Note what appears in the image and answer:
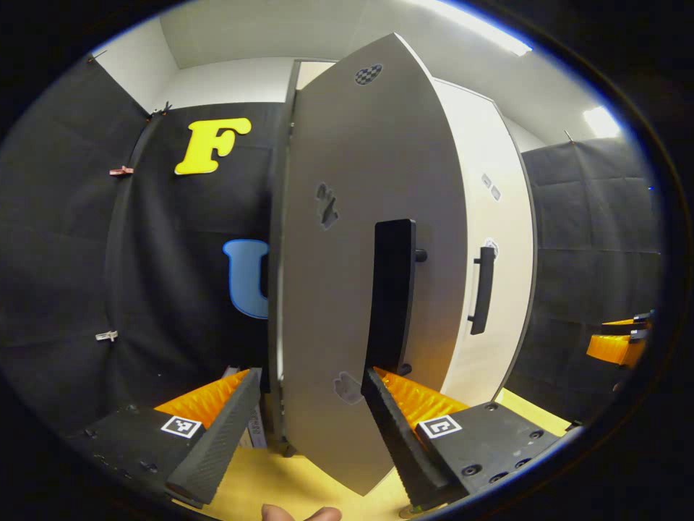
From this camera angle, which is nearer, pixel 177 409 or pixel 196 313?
pixel 177 409

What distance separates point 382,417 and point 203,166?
98.2cm

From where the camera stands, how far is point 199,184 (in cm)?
70.0

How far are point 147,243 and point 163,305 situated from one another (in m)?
0.265

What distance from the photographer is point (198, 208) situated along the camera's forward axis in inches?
27.48

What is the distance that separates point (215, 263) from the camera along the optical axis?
721 millimetres

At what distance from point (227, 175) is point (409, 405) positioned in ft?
3.067

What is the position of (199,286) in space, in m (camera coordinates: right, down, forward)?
(-0.513, 0.106, 0.689)

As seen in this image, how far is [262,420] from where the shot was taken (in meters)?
0.422

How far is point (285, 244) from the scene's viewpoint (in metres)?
0.331

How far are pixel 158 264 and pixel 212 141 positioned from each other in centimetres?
60.7

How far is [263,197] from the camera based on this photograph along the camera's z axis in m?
0.804

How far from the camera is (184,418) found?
0.057 m

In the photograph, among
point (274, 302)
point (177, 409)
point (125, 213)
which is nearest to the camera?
point (177, 409)

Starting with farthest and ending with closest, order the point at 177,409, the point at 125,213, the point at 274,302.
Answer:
the point at 125,213, the point at 274,302, the point at 177,409

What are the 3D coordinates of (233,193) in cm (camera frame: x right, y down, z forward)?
(-41.8, -29.0, 75.7)

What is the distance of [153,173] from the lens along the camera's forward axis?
0.607 meters

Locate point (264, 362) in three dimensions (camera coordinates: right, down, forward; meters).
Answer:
(-0.304, 0.447, 0.762)

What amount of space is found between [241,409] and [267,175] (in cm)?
90.0

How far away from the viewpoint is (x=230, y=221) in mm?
751

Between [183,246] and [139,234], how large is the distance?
0.640 feet

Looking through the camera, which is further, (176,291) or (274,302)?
(176,291)

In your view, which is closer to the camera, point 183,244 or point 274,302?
point 274,302
